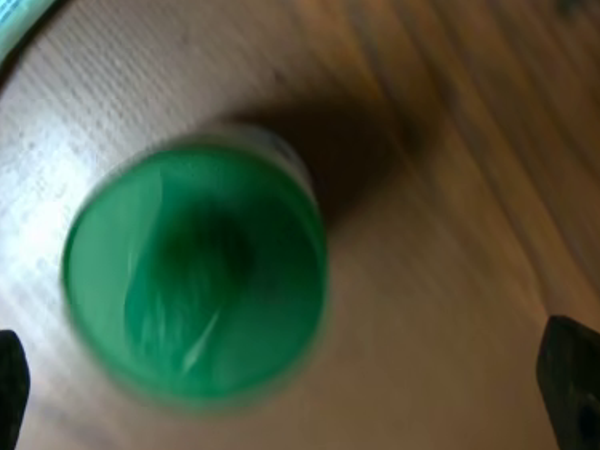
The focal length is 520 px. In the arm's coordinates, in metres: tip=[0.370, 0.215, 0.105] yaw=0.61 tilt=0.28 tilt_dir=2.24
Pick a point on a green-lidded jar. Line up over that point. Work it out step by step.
Green-lidded jar: pixel (196, 263)
Going straight down, the gripper lands at: (271, 316)
Error right in the picture ~ -0.017 m
Error up in the picture ~ 0.013 m
Picture right, in the arm's axes = (cos(yaw), sin(yaw)) = (cos(0.61), sin(0.61)) = (0.820, 0.573)
Picture up, in the arm's axes = (-sin(yaw), cos(yaw)) = (-0.573, 0.820)
Move = error right * picture right + error up * picture up = -0.017 * (0.820, 0.573) + 0.013 * (-0.573, 0.820) = (-0.021, 0.001) m
Goal = tip + move = (0.370, 0.215) + (-0.021, 0.001) = (0.349, 0.216) m
Distance to move = sqrt((-0.021)**2 + 0.001**2) = 0.021 m
Lined up before moving (within 0.02 m)? 0.021 >= 0.02, so no
